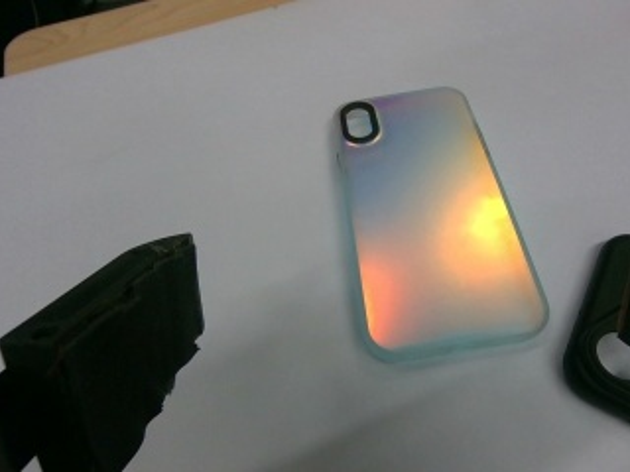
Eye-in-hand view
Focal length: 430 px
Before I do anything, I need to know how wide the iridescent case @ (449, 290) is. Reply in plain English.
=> The iridescent case @ (449, 290) is approximately 7.4 cm in width.
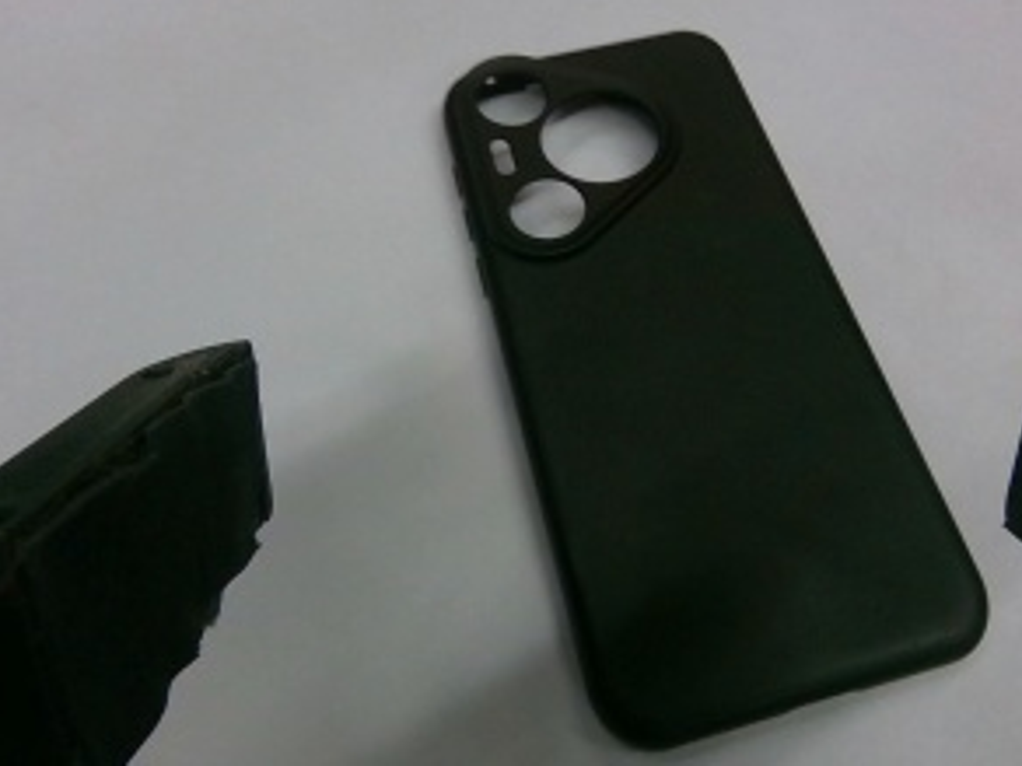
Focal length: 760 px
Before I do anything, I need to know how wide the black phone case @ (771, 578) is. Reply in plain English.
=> The black phone case @ (771, 578) is approximately 7.4 cm in width.
